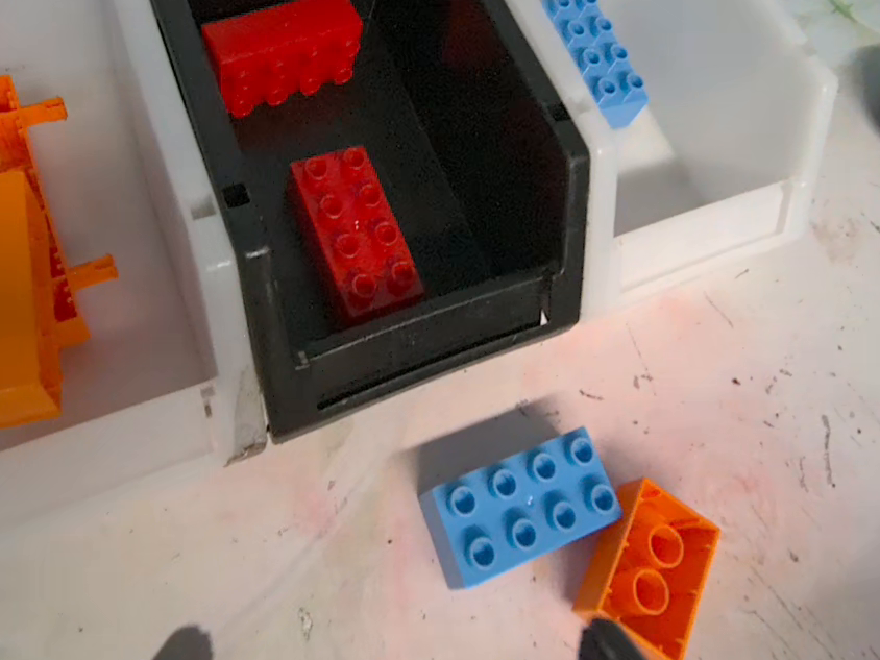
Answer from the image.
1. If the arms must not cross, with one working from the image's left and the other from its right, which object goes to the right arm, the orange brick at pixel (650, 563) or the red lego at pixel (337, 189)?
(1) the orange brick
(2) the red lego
1
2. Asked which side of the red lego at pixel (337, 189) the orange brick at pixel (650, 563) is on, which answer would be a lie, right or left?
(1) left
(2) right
1
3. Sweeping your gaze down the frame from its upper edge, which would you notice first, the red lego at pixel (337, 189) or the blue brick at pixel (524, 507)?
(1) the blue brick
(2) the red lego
2
